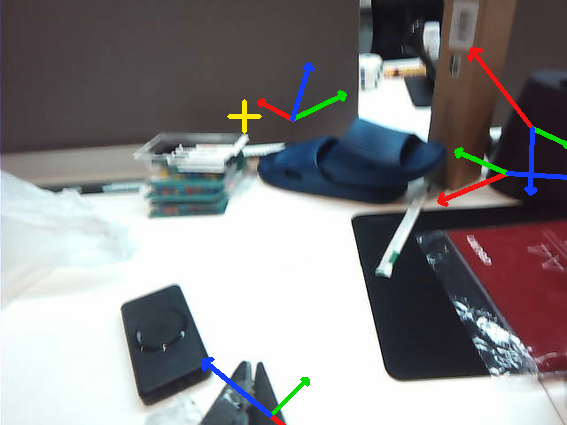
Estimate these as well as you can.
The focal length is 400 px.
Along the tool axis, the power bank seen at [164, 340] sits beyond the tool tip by 22.0 centimeters.
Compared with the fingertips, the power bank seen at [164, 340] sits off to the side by 12.3 centimeters left.
